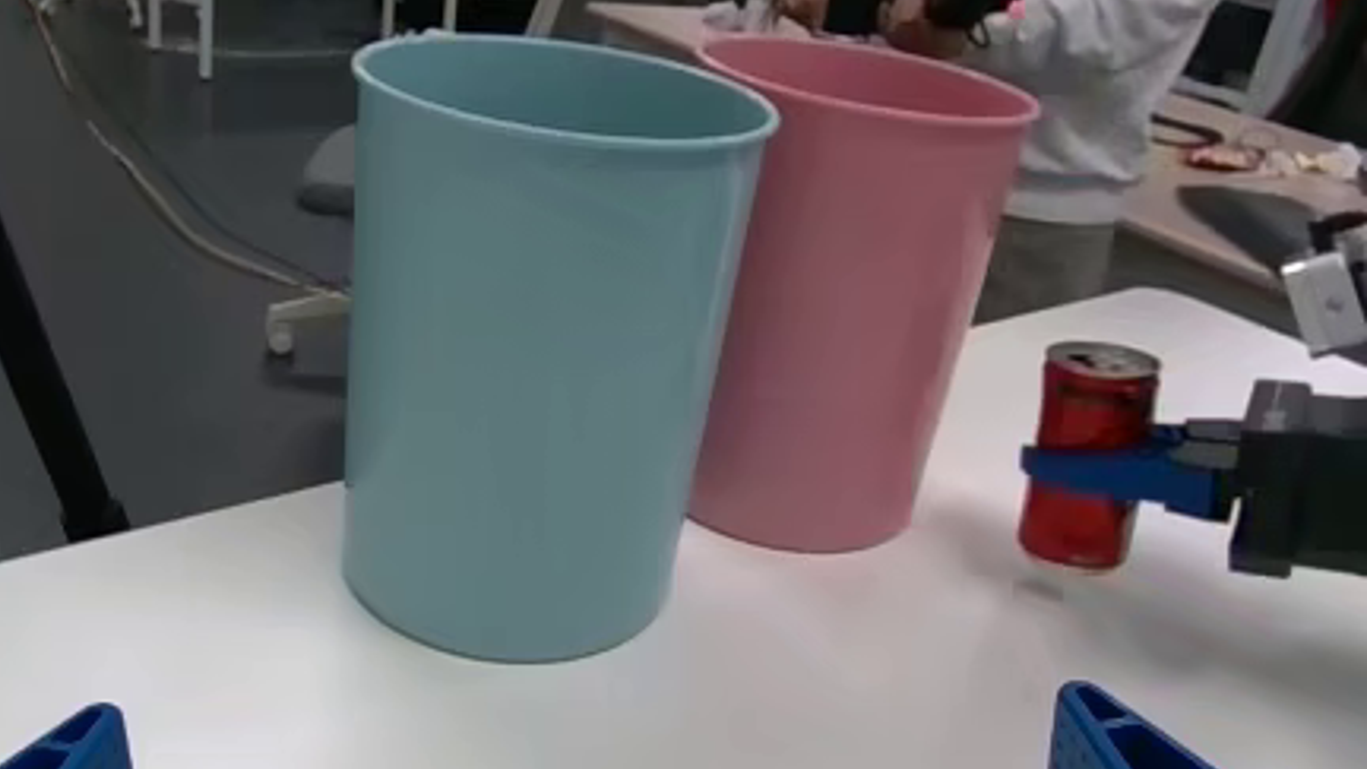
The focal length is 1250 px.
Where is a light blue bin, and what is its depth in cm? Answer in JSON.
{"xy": [542, 292], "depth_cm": 38.2}
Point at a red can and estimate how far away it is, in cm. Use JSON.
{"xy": [1083, 397], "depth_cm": 51.8}
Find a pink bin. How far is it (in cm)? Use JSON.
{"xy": [874, 223], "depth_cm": 48.2}
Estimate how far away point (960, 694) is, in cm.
48.1
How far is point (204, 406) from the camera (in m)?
2.198
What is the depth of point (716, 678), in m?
0.463
